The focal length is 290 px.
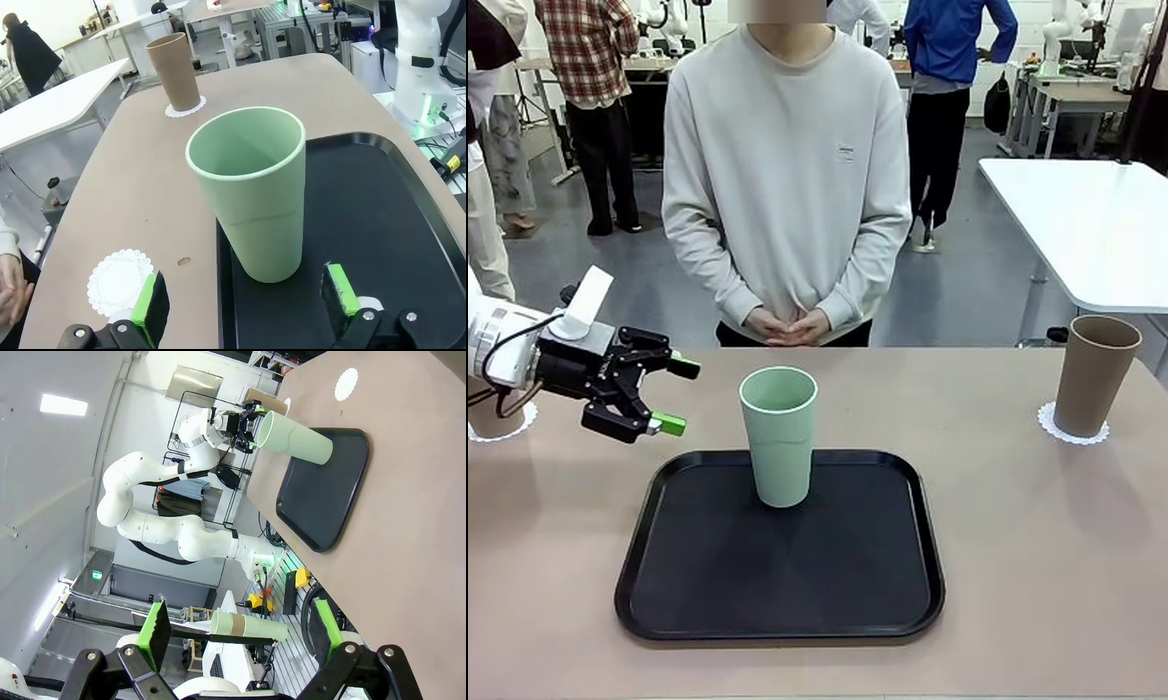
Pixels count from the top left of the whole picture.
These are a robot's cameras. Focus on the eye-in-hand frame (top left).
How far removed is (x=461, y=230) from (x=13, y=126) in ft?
4.892

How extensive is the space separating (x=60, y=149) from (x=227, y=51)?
2.147 metres

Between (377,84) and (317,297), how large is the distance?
1944mm

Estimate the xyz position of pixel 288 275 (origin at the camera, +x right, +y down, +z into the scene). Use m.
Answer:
(0.056, 0.103, 0.282)

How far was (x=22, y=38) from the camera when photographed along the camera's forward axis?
8.789 ft

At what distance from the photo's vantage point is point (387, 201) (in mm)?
325

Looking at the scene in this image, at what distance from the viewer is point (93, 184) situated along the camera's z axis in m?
0.495

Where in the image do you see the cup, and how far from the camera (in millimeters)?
(251,193), 184 millimeters

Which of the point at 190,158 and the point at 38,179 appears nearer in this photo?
the point at 190,158

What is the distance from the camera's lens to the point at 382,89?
1815 mm

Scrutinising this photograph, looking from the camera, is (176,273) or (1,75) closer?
(176,273)

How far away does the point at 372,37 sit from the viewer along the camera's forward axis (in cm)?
175.0

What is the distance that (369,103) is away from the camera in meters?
0.500

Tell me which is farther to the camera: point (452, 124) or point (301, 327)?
point (452, 124)

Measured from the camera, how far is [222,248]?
319 millimetres

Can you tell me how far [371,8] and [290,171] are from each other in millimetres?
2240

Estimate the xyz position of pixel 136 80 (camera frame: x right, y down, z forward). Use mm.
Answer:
(-1302, -1282, 3681)

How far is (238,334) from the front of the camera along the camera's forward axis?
0.824 feet
